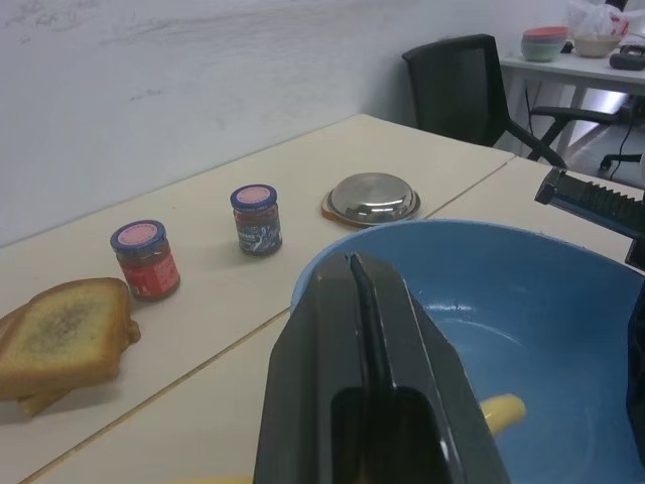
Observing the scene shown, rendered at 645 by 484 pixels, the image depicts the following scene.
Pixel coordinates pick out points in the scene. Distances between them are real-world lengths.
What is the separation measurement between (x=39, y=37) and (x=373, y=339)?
0.623 meters

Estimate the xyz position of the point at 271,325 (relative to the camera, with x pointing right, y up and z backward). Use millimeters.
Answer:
(-47, -76, -374)

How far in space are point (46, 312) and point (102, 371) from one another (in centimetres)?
8.9

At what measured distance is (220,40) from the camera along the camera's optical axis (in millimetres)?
642

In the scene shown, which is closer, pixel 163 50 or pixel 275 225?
pixel 275 225

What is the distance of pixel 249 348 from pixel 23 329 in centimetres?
19.2

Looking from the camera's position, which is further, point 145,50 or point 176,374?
point 145,50

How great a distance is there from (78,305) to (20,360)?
65 millimetres

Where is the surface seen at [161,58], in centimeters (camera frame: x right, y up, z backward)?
(-24.1, 28.1, -59.6)

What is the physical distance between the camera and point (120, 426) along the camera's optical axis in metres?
0.291

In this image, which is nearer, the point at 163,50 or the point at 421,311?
the point at 421,311

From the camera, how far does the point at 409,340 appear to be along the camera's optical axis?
64mm

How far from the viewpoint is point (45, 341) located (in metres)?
0.318

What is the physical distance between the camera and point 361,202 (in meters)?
0.529

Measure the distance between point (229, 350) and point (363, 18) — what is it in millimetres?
750

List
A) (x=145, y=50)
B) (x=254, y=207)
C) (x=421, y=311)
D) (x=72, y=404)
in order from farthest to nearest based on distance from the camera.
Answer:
(x=145, y=50) → (x=254, y=207) → (x=72, y=404) → (x=421, y=311)

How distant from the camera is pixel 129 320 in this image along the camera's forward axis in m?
0.366

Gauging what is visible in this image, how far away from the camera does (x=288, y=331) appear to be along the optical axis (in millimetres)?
73

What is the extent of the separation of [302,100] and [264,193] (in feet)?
1.363

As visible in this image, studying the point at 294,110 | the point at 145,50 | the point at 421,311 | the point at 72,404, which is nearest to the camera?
the point at 421,311

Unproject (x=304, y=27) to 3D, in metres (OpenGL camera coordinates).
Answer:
(-0.031, 0.406, -0.739)

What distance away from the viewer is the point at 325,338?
0.064 m

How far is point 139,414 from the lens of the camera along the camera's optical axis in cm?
29.9
